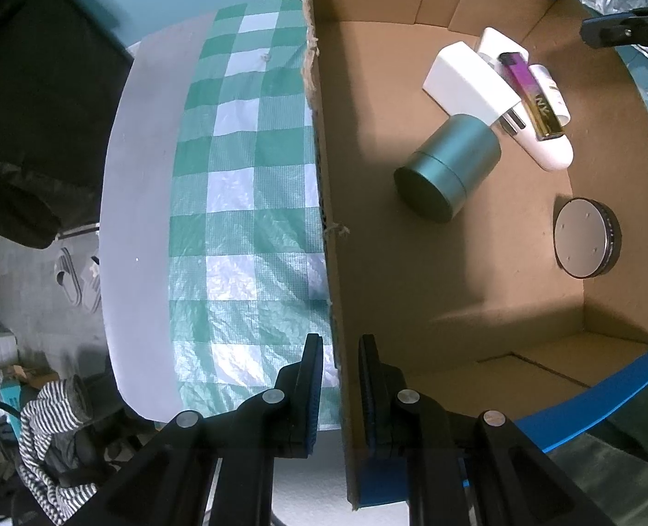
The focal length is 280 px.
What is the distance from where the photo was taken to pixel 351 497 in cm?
6.7

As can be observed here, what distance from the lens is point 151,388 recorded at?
0.177m

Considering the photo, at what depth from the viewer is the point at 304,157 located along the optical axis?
0.180m

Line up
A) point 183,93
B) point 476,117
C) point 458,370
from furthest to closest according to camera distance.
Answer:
point 183,93
point 458,370
point 476,117

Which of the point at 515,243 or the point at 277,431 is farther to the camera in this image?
the point at 515,243

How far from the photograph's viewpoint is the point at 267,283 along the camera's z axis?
0.583 feet

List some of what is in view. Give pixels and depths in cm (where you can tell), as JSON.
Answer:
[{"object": "teal metal canister", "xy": [448, 167], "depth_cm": 13.4}, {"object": "white square adapter", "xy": [500, 46]}, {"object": "purple lighter", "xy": [530, 96], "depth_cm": 13.9}, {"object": "white bottle", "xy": [552, 147], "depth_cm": 15.2}, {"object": "open cardboard box", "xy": [478, 290], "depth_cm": 17.3}, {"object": "green-and-white checked cloth", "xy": [247, 216], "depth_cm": 18.0}]

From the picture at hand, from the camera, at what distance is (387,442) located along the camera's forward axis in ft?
0.208

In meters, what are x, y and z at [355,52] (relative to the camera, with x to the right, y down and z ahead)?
(0.023, -0.171, 0.182)

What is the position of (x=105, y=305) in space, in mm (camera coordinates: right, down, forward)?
(-181, 34, 181)

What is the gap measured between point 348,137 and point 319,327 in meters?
0.128

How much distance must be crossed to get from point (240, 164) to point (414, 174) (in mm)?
116

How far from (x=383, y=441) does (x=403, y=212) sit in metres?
0.143

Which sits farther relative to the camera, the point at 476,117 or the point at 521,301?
the point at 521,301

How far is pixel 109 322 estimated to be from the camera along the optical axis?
7.11 inches

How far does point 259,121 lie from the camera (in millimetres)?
183

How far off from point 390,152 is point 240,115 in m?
0.113

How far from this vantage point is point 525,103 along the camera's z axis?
0.143 metres
